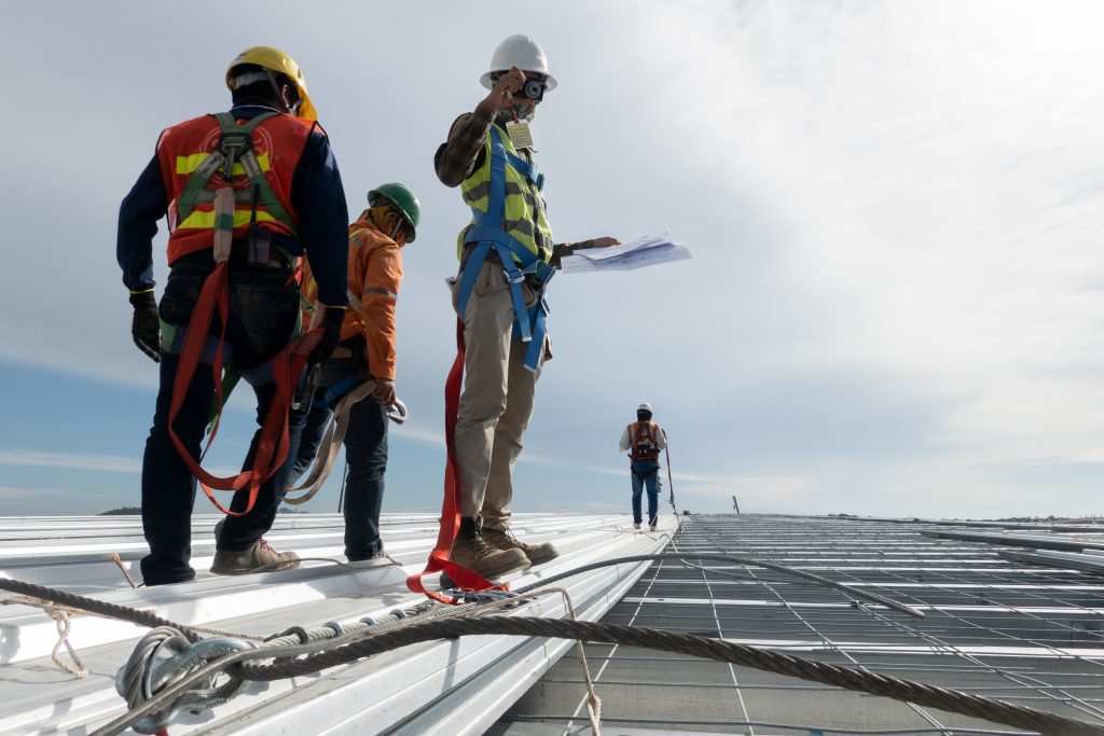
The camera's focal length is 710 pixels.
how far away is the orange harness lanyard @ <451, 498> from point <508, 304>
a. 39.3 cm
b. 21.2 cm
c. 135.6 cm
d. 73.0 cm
d

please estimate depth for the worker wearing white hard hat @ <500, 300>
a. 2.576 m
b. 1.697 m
a

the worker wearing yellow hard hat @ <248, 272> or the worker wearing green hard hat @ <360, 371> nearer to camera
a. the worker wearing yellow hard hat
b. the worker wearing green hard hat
a

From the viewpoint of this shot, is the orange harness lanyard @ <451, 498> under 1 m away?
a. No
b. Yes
a

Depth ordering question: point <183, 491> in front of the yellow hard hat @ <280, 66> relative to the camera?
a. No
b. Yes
b

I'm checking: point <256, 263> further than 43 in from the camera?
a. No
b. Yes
b

